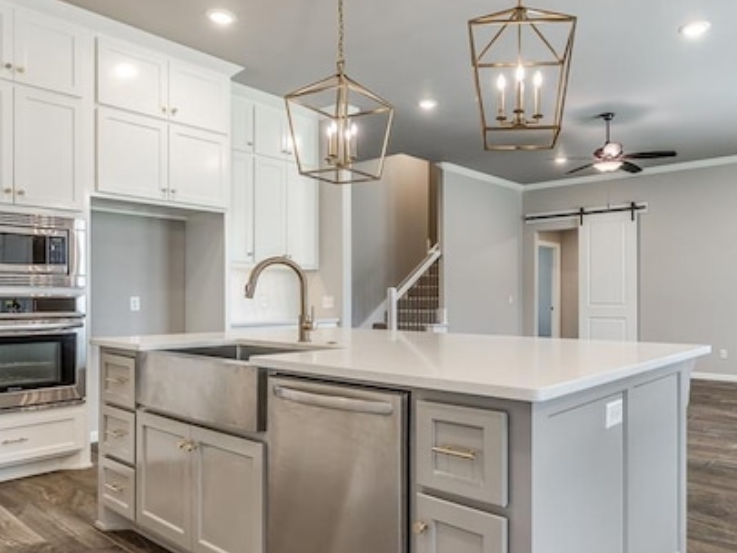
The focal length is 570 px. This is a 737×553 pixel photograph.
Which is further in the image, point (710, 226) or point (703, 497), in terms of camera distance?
point (710, 226)

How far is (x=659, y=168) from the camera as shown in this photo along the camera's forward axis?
24.7 ft

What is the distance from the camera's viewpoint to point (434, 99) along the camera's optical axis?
523 centimetres

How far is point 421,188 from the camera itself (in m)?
8.80

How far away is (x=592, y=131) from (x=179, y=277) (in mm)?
4503

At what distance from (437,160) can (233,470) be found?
6.12 m

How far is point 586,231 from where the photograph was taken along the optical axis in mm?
8269

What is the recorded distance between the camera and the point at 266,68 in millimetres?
4612

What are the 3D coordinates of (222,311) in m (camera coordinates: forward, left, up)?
(4.64, 1.13, -0.29)

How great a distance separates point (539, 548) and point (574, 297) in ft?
32.6

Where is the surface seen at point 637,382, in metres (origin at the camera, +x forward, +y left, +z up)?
(1.74, -0.86, -0.34)

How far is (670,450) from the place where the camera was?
1972 millimetres

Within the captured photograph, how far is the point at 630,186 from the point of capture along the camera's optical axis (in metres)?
7.89

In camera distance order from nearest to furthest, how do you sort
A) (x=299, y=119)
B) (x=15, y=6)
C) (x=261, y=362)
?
(x=261, y=362)
(x=15, y=6)
(x=299, y=119)

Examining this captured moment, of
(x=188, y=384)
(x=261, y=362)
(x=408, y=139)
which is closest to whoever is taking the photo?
(x=261, y=362)

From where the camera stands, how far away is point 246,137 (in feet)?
16.3

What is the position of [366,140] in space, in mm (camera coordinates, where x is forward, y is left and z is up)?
(6898, -2, 1594)

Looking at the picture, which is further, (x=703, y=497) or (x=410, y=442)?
(x=703, y=497)

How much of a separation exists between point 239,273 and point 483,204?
443 centimetres

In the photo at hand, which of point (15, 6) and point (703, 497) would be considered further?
point (15, 6)

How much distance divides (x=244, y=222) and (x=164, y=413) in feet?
8.83

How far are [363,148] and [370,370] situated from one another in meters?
5.96

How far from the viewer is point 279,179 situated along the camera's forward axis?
5112 millimetres
